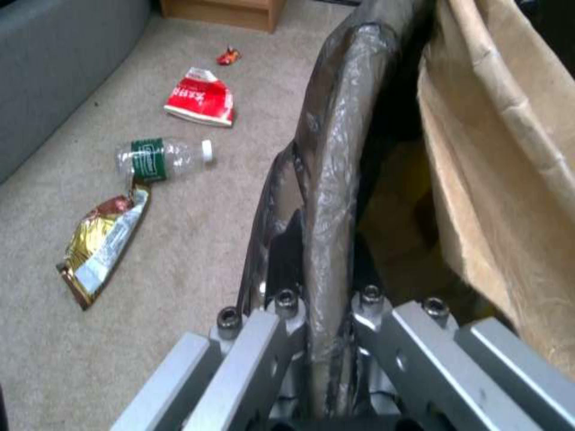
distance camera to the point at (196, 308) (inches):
18
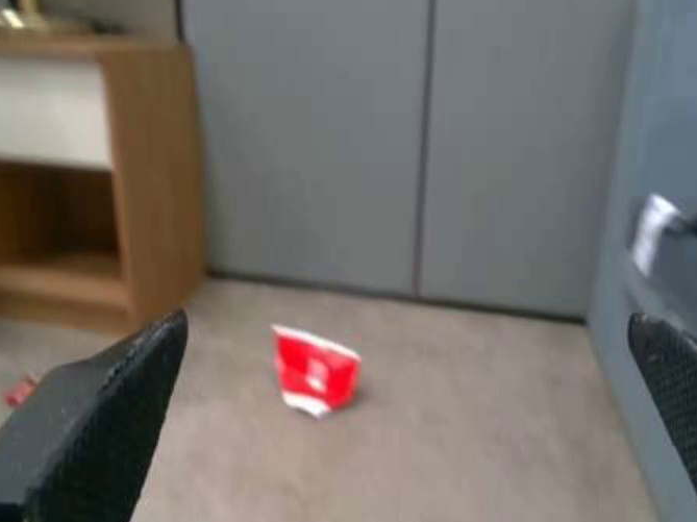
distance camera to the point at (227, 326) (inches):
45
